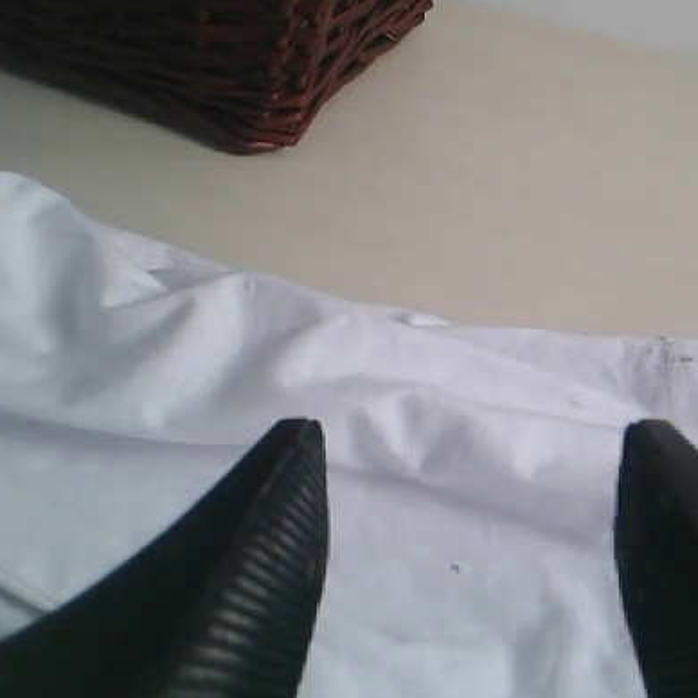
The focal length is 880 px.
Say how far the tool tip is from the shirt near x=170, y=382. 231 mm
